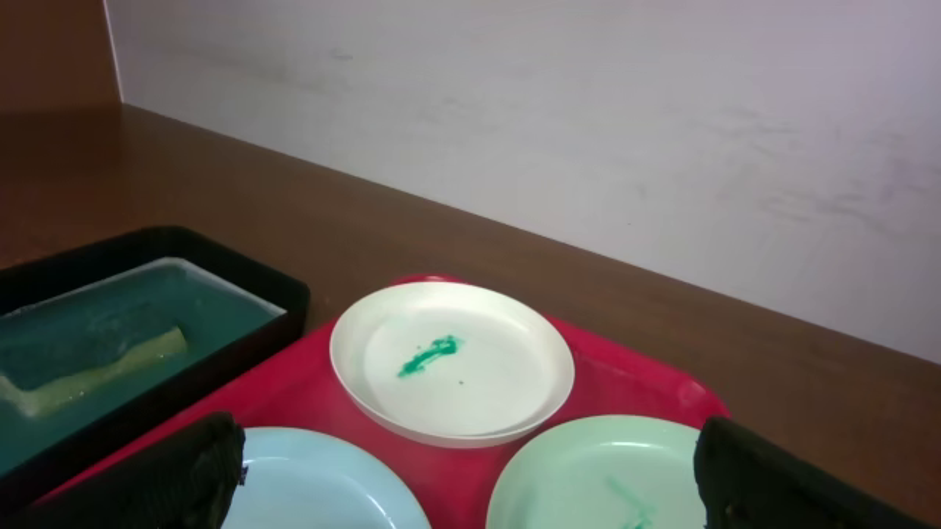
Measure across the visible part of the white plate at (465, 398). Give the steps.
Actual size ≈ 18.4 cm
Opposite edges: (334, 364), (572, 364)
Size in the image = 572 - 334 = 238 px
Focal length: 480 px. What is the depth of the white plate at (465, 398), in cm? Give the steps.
Depth = focal length · actual size / size in the image = 480 · 18.4 / 238 = 37.1 cm
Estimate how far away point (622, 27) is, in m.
0.530
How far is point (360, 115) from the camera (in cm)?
72.0
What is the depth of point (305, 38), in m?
0.713
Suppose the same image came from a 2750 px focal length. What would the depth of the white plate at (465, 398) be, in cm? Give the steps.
Depth = focal length · actual size / size in the image = 2750 · 18.4 / 238 = 212.6 cm
